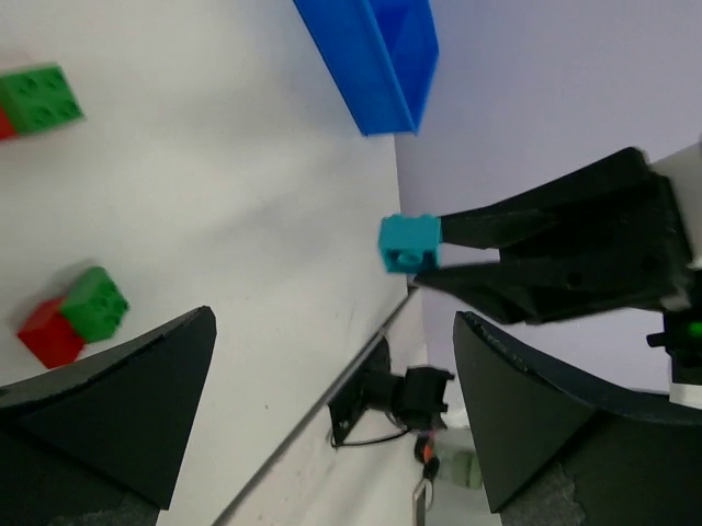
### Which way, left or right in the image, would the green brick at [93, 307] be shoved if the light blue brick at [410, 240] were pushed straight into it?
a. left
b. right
a

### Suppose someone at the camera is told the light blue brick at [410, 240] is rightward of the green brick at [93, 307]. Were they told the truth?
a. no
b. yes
b

